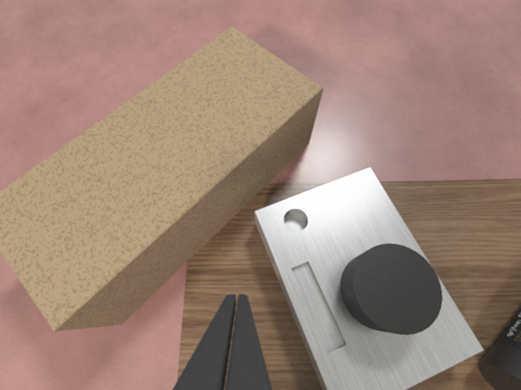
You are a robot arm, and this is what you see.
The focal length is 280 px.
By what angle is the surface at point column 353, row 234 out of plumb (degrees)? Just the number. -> 90
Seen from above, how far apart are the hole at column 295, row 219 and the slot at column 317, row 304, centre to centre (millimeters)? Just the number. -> 54
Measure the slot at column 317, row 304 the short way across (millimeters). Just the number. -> 12
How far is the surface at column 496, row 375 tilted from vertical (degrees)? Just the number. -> 0
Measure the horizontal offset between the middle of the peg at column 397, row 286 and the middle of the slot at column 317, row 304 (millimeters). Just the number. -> 38
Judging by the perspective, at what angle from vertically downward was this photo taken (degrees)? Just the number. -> 23
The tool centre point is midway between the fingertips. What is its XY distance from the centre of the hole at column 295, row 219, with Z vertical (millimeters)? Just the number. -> 61
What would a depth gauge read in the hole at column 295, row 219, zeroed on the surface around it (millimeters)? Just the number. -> 11
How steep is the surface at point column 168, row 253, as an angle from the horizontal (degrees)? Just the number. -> 90
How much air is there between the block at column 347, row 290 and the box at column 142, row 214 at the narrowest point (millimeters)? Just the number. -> 16
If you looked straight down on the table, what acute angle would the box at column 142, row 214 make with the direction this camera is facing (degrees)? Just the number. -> 46
